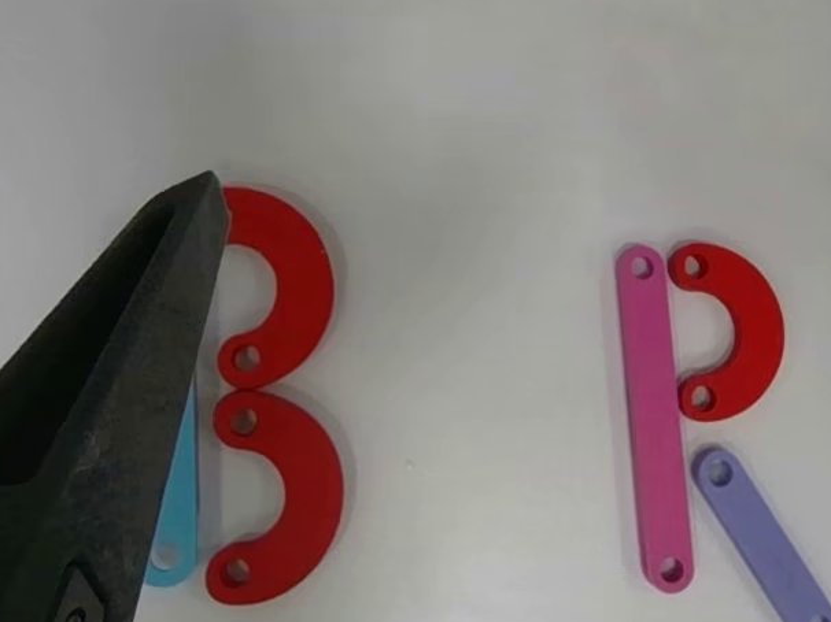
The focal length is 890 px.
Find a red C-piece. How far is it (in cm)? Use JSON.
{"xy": [708, 269], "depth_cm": 35.1}
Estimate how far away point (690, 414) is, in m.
0.341
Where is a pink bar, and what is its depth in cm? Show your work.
Pixel: (641, 271)
Endpoints: (639, 245), (669, 592)
Size in the image = sqrt((669 - 639)^2 + (592 - 245)^2) = 348 px
True size ≈ 13.1 cm
Depth = focal length * true size / size in the image = 890 * 13.1 / 348 = 33.5 cm
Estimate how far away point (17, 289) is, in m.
0.309
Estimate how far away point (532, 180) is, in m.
0.347
